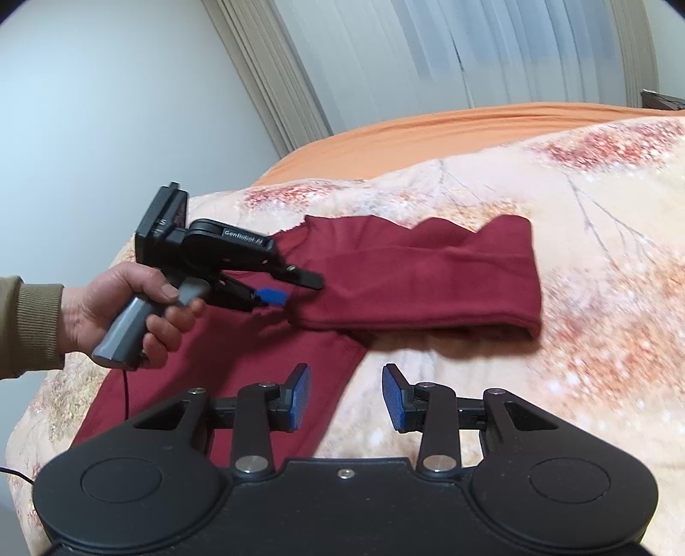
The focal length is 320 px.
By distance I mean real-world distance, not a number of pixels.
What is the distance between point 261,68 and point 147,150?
118.5 cm

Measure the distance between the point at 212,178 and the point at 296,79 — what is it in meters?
1.011

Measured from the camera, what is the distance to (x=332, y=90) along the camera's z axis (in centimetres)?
206.3

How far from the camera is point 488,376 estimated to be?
0.690 ft

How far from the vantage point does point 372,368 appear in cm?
26.0

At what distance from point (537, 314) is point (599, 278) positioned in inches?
3.52

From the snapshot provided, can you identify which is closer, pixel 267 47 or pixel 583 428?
pixel 583 428

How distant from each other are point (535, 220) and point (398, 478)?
13.75 inches

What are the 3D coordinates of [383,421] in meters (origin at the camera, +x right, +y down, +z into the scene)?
(0.026, 0.093, 0.217)

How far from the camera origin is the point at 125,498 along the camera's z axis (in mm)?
37

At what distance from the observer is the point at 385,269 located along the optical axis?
0.993 ft

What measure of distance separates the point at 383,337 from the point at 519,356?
118mm

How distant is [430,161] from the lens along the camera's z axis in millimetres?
506

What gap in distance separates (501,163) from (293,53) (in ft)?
7.529

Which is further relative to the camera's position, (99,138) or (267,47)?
(267,47)

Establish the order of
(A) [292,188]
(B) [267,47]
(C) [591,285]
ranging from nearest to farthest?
(C) [591,285], (A) [292,188], (B) [267,47]

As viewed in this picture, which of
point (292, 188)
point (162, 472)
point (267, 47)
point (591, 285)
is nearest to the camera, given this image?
point (162, 472)

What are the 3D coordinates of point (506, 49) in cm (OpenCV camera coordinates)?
(104.0, -160.1, 143.4)

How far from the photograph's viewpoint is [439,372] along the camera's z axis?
9.02 inches

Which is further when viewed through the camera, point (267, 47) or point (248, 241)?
point (267, 47)

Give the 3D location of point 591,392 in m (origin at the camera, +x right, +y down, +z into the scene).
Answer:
(0.167, 0.068, 0.163)

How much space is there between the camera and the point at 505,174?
0.392 meters

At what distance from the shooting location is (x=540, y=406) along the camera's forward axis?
176mm
